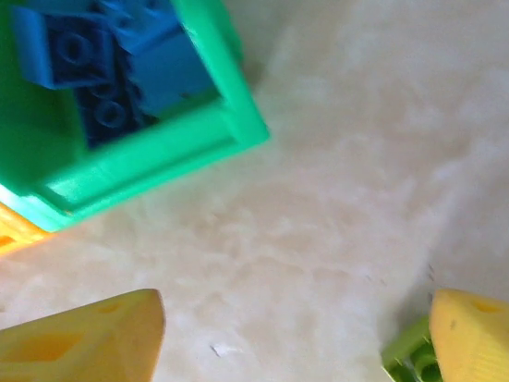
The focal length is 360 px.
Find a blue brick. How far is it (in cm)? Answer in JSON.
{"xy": [65, 48], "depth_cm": 16.1}
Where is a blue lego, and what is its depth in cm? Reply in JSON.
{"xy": [134, 2], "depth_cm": 16.8}
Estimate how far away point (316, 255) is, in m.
0.19
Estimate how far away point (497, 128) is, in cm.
18.6
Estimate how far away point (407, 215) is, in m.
0.19
